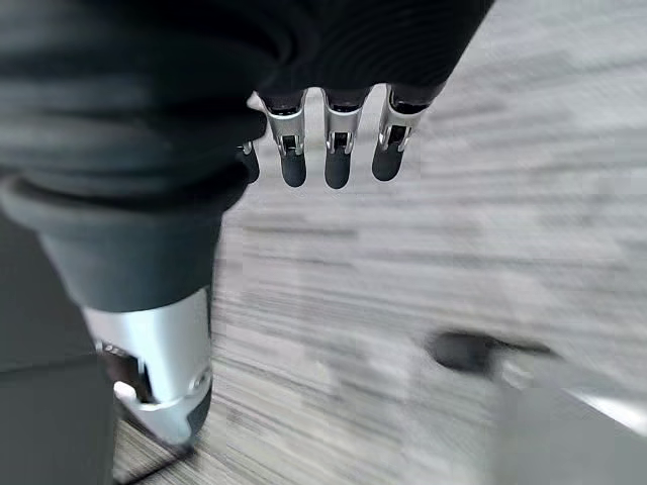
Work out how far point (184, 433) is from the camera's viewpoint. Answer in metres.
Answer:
roughly 0.100 metres
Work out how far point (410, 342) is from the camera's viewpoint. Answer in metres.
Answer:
roughly 0.595 metres
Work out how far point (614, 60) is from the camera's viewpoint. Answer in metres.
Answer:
roughly 0.461 metres
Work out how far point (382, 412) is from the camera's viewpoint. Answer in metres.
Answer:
roughly 0.614 metres
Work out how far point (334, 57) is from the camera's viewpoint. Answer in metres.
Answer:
roughly 0.071 metres
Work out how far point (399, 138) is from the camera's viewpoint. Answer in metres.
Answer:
roughly 0.152 metres
